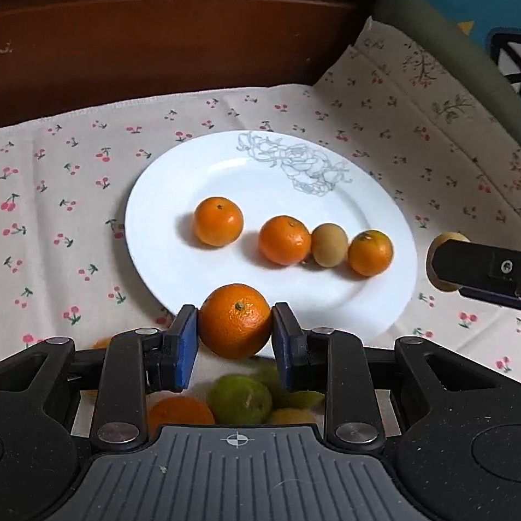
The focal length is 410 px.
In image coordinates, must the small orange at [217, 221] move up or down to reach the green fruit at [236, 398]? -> down
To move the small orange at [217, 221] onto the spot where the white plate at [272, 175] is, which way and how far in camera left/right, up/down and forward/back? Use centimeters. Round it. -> 4 right, 4 up, 7 forward
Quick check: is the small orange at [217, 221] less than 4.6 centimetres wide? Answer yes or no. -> Yes.
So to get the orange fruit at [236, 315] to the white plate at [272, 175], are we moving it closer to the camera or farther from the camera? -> farther
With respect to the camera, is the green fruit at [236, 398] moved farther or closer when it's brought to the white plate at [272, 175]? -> farther
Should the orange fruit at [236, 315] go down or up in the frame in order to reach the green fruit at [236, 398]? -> down
